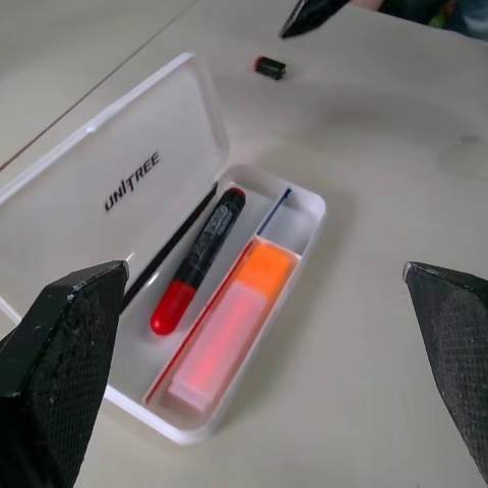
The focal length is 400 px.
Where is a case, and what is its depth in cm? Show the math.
Pixel: (128, 190)
Endpoints: (62, 143), (253, 357)
Apparent size = sqrt((253 - 62)^2 + (357 - 143)^2) = 287 px
Real size ≈ 15.8 cm
Depth = focal length * real size / apparent size = 400 * 15.8 / 287 = 22.0 cm
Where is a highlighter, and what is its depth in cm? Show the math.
Pixel: (230, 330)
Endpoints: (186, 404), (277, 248)
Apparent size = sqrt((277 - 186)^2 + (404 - 248)^2) = 181 px
Real size ≈ 11.4 cm
Depth = focal length * real size / apparent size = 400 * 11.4 / 181 = 25.2 cm
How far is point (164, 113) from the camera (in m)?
0.25
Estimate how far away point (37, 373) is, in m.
0.06
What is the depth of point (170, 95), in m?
0.25
